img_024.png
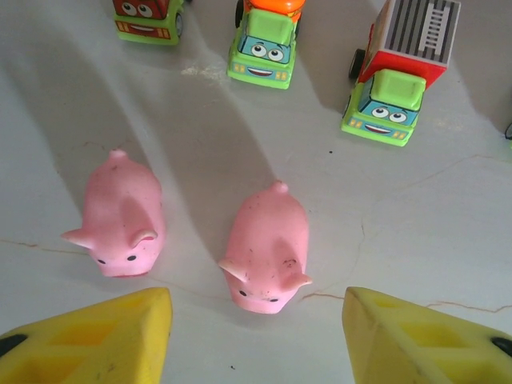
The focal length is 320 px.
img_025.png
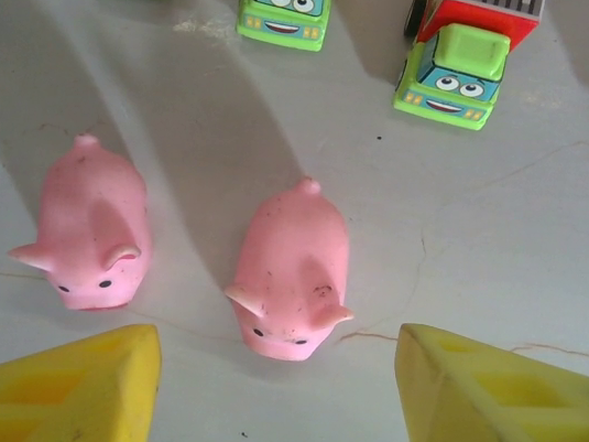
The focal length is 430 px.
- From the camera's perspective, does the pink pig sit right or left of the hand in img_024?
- Left.
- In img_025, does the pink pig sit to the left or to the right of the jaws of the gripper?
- Left.
